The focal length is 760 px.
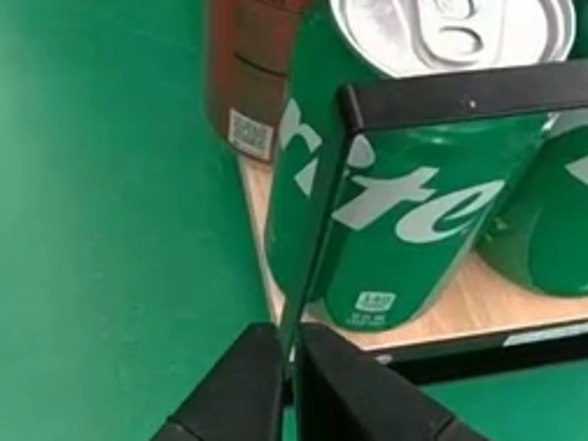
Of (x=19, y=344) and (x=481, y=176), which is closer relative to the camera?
(x=481, y=176)

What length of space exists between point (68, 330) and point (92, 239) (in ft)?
0.136

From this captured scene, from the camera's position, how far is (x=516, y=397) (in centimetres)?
30.3

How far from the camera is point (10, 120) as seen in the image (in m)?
0.341

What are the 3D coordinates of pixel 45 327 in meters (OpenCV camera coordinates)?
(-0.099, 0.043, 0.294)

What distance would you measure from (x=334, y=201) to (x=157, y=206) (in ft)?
0.590

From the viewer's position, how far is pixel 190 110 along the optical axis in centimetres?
35.5

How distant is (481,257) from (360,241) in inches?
3.64

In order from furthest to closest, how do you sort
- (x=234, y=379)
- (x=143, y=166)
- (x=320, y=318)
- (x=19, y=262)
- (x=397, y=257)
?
(x=143, y=166) → (x=19, y=262) → (x=320, y=318) → (x=397, y=257) → (x=234, y=379)

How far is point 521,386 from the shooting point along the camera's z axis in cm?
30.6

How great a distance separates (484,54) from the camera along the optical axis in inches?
6.49

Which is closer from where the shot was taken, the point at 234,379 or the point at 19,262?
the point at 234,379

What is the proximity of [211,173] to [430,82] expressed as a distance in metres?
0.206

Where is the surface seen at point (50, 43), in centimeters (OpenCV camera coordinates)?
(-12.1, -8.7, 36.7)

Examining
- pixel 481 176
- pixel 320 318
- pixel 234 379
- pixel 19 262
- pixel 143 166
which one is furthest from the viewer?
pixel 143 166

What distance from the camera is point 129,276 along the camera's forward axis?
12.18 inches

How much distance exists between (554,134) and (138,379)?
0.174 m

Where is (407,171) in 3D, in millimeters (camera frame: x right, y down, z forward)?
(24, -11, 169)

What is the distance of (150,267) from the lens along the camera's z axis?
1.027 ft

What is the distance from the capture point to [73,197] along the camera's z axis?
0.325 metres

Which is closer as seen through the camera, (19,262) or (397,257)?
(397,257)

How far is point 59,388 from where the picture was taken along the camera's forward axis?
283mm

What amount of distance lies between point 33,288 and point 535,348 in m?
0.204
